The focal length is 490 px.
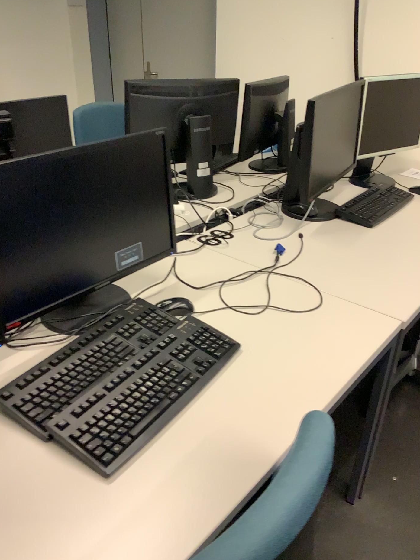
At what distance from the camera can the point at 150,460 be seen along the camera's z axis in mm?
894

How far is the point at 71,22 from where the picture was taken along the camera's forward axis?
4.12m

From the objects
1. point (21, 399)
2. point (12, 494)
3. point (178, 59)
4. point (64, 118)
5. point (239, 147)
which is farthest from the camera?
point (178, 59)

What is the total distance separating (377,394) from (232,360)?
56 centimetres

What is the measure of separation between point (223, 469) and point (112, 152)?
2.53 feet

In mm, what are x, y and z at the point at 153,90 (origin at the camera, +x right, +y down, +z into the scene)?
(-233, -775, 1973)

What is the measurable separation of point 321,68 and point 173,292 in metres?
2.06

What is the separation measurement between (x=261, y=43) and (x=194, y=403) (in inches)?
105

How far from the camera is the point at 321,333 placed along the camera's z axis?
1.25 metres

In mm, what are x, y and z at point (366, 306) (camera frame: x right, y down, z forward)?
(438, 73, 1365)

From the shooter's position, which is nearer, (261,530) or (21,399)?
(261,530)

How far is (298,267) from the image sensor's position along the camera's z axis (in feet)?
5.15

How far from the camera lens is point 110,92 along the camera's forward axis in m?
4.35

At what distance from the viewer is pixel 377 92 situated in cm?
212

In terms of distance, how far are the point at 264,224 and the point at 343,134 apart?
1.75 ft

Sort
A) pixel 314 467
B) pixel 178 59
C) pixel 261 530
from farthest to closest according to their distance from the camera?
pixel 178 59 → pixel 314 467 → pixel 261 530

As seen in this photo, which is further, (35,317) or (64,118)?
(64,118)

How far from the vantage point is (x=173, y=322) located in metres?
1.22

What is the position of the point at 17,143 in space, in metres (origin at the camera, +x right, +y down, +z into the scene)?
(-0.55, -0.39, 1.37)

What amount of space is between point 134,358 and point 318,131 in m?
1.07

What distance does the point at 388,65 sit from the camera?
2.58 metres

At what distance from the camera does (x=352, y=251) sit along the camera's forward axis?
1677 mm
